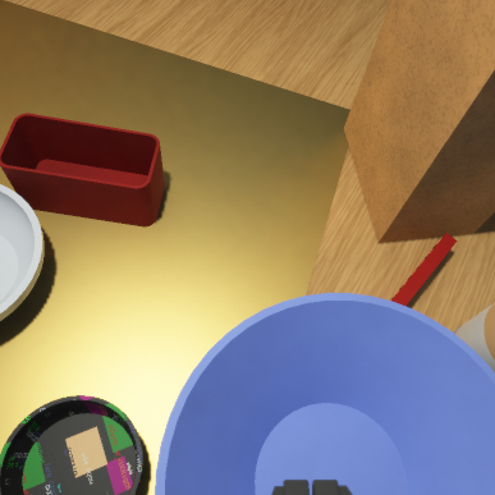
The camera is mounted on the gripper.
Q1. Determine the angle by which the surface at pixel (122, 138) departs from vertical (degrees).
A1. 1

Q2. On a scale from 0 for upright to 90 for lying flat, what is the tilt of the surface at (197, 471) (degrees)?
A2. 40

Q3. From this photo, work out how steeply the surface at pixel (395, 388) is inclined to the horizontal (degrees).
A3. 49

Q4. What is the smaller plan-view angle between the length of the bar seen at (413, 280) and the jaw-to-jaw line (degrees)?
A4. 49

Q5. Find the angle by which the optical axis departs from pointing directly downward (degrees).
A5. 29

